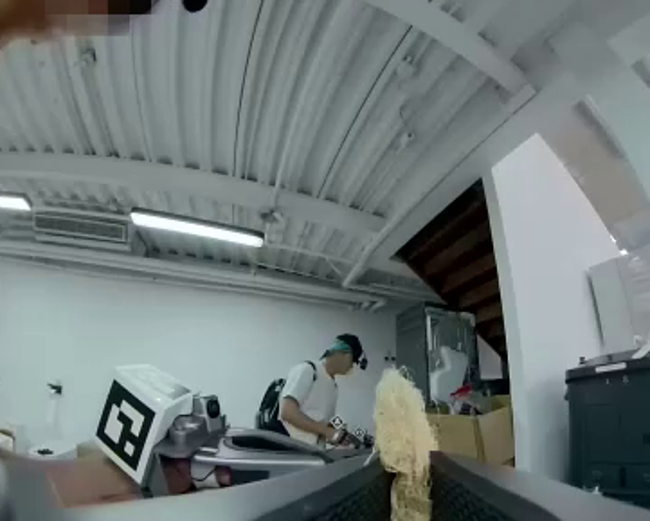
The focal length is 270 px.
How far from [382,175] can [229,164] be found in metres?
1.226

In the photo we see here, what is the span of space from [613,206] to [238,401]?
6.298 meters

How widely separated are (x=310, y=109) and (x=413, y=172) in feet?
2.931

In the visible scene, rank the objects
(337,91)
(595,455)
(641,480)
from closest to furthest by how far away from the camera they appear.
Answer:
(641,480), (595,455), (337,91)

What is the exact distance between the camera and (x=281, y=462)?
18.3 centimetres

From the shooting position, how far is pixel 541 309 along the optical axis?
46.25 inches

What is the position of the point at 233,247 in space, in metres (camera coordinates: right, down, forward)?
(-1.128, -0.170, 3.519)

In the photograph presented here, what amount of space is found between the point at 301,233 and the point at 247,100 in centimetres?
153.9

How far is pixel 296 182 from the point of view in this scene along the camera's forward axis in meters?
2.417

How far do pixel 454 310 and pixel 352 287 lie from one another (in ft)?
5.116

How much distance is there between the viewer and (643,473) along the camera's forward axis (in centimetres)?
31.8

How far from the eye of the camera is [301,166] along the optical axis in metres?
2.252

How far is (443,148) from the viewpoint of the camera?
1.749 meters

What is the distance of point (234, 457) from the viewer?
188 millimetres

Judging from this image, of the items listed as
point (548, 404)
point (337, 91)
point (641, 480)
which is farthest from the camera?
point (337, 91)

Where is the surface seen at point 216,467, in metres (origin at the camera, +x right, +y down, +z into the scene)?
(-0.096, 0.152, 0.179)

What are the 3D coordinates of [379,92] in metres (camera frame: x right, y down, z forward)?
(0.268, -1.037, 1.600)

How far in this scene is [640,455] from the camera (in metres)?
0.364

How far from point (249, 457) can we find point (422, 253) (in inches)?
108.24

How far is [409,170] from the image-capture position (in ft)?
6.901

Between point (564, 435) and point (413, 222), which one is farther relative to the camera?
point (413, 222)

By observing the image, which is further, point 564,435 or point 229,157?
point 229,157

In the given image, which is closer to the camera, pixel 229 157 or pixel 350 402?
pixel 229 157
